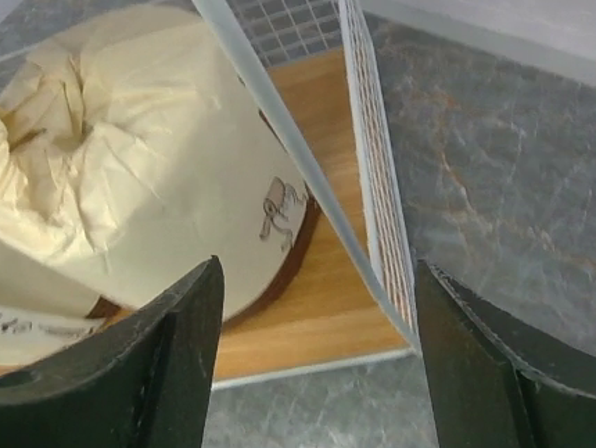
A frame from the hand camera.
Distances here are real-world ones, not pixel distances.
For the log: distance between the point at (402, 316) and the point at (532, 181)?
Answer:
About 4.1 inches.
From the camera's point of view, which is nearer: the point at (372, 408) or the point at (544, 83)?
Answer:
The point at (372, 408).
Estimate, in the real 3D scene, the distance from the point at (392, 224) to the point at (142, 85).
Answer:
About 5.2 inches.
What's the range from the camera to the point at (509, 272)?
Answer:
About 9.9 inches.
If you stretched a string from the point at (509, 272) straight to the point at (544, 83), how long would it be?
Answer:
About 4.4 inches.
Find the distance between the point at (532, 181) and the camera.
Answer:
About 10.5 inches.
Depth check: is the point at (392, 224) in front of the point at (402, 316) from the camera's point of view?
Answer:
No.
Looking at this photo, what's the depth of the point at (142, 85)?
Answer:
About 7.7 inches.
